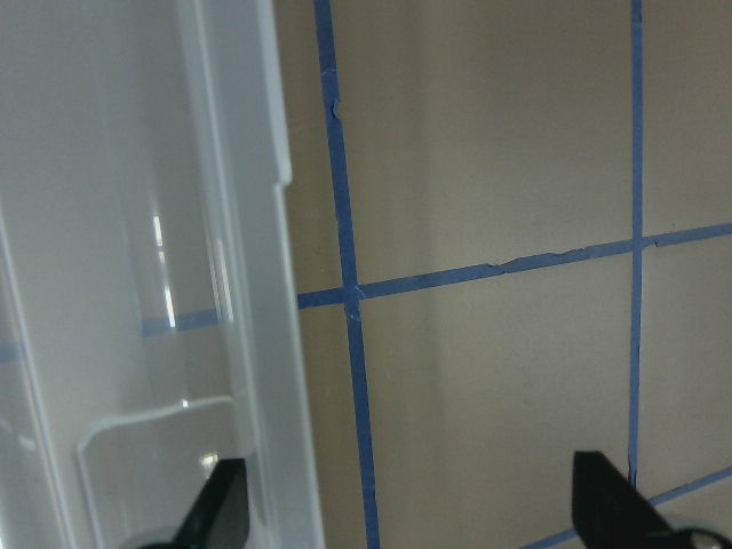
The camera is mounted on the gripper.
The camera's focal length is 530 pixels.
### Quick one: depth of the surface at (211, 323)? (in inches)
Depth: 12.4 inches.

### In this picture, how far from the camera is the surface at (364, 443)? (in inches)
Somewhere near 14.4 inches.

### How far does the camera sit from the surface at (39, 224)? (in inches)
The camera is 10.9 inches from the surface at (39, 224).

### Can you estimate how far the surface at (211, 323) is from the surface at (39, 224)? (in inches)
Around 4.1 inches.

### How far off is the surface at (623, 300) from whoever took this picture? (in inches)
16.6 inches or so.

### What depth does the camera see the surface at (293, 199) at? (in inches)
It's roughly 12.6 inches from the lens.

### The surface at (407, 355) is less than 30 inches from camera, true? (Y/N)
Y.

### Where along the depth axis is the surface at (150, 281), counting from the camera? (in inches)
Roughly 11.8 inches from the viewpoint.

